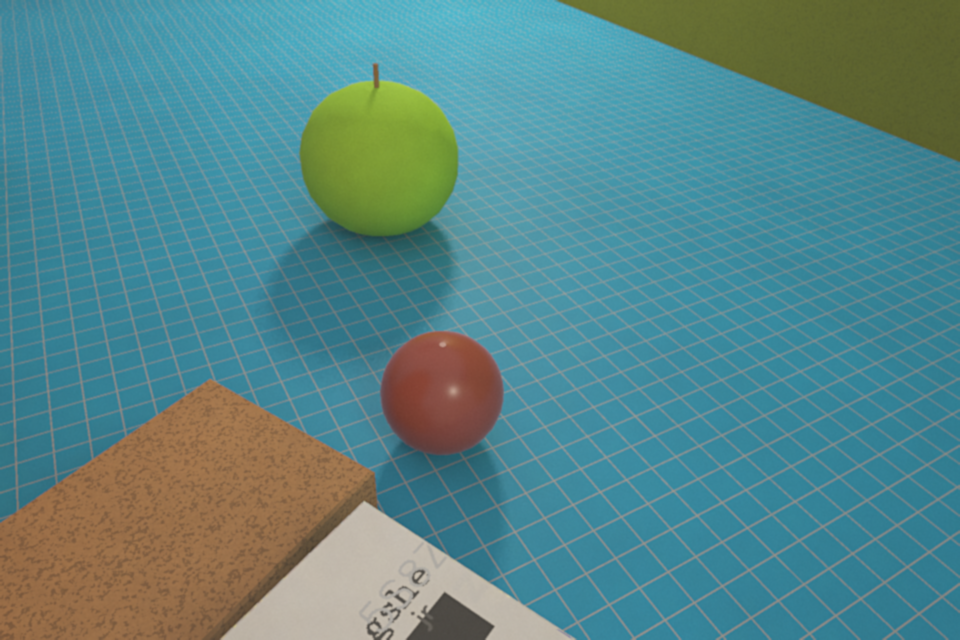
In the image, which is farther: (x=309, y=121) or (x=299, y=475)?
(x=309, y=121)

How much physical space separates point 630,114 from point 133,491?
1.352ft

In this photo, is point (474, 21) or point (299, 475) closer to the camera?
point (299, 475)

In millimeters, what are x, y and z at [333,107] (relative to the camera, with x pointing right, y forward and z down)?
(-64, 297, -92)

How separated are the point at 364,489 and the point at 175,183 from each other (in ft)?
0.874

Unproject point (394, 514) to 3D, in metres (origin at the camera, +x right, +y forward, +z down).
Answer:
(-0.026, 0.206, 0.059)

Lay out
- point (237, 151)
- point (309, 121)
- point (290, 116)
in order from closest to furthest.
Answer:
point (309, 121)
point (237, 151)
point (290, 116)

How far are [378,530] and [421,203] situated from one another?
198 mm

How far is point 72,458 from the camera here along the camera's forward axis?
218 mm

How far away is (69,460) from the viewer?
21.7cm

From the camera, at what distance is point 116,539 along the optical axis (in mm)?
157

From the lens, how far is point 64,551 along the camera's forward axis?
15.4 cm

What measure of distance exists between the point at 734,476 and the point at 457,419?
0.095 metres

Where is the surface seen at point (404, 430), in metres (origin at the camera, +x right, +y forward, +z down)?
(-0.023, 0.207, 0.034)

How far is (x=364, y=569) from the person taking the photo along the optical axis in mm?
124

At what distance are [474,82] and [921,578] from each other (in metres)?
0.435

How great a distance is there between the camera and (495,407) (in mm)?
210

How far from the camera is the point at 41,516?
0.161m

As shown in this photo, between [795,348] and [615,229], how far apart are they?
11.0cm

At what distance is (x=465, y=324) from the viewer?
282mm

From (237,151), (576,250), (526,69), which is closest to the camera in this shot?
(576,250)

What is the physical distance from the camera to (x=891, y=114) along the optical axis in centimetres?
46.5
